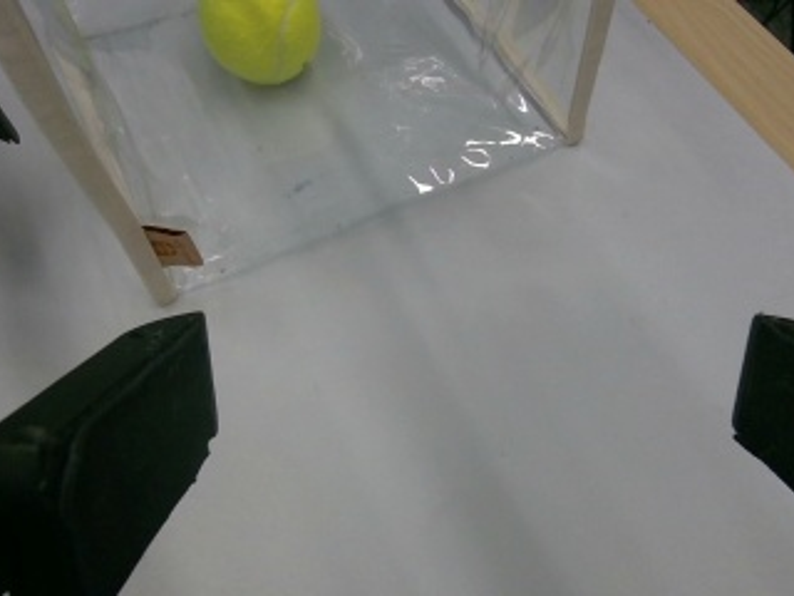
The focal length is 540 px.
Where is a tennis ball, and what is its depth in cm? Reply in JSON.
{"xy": [259, 31], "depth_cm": 28.0}
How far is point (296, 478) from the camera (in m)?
0.23
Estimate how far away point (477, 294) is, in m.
0.28
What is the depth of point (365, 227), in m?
0.29
